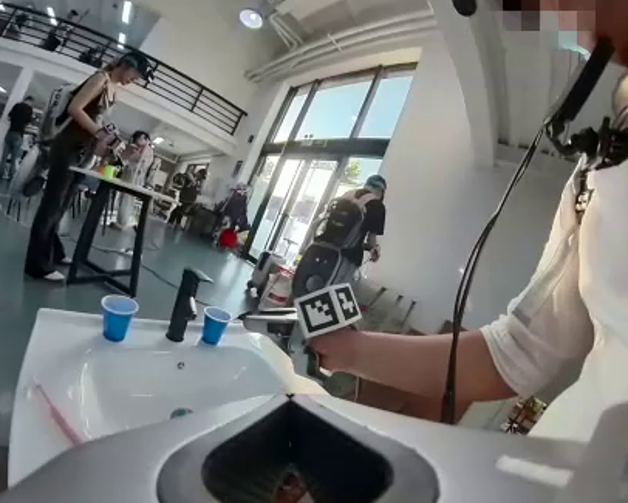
Input: Could you figure out which of pixel (201, 95) and pixel (317, 209) is farther away?
Output: Pixel (201, 95).
Input: Out of pixel (330, 167) and pixel (170, 294), which one is the farther away?
Output: Pixel (330, 167).
Input: Tell me: pixel (237, 215) or pixel (96, 392), which is nearer the camera?
Output: Pixel (96, 392).
